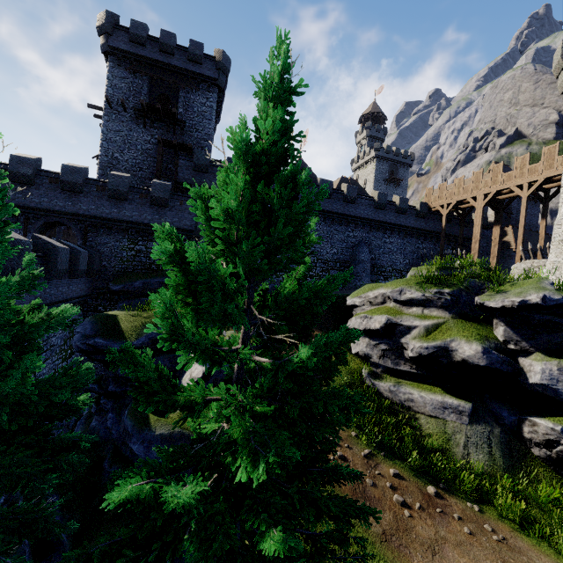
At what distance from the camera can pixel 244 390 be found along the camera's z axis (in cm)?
491

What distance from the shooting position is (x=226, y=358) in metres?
4.41

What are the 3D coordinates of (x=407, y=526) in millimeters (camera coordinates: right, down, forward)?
(3752, 7282, 8367)

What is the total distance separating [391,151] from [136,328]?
2799 inches

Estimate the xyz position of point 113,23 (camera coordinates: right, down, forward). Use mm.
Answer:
(-15139, -23202, 25297)

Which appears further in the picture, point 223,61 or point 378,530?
point 223,61

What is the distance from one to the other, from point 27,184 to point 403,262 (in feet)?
119

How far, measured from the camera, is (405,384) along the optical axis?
13406 millimetres

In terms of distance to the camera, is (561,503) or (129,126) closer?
(561,503)

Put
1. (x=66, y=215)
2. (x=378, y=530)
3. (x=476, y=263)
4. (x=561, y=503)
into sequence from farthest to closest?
(x=66, y=215)
(x=476, y=263)
(x=561, y=503)
(x=378, y=530)

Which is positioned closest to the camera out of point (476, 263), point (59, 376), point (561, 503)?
point (59, 376)

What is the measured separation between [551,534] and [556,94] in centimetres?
10711

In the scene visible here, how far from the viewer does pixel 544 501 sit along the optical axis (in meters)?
9.72

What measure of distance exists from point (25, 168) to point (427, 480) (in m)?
29.3

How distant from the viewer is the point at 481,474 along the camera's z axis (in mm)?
10828

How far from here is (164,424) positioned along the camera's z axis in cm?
1110

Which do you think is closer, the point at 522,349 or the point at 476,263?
the point at 522,349

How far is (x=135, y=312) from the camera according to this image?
15.5 m

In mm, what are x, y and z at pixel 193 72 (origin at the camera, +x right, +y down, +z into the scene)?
(-8585, -20491, 27609)

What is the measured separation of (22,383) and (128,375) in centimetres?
263

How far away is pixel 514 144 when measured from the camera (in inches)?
2972

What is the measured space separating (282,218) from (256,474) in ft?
10.7

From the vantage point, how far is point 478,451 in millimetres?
11242
